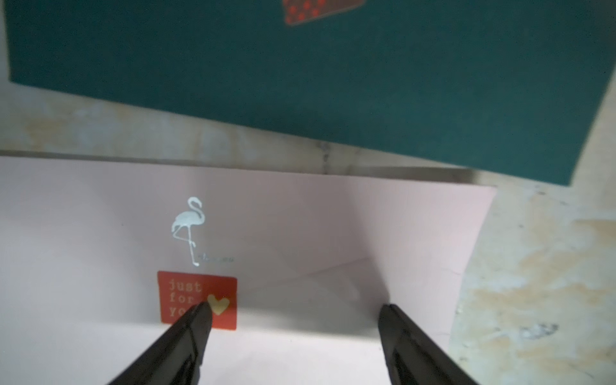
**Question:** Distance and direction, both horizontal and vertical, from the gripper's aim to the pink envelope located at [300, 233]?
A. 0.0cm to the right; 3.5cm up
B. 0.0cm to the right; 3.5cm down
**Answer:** A.

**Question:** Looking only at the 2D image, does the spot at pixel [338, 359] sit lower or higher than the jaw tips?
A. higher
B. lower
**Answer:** B.

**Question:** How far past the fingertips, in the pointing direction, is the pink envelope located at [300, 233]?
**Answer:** 0.8cm

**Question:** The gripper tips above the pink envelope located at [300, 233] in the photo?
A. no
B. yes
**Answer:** A.

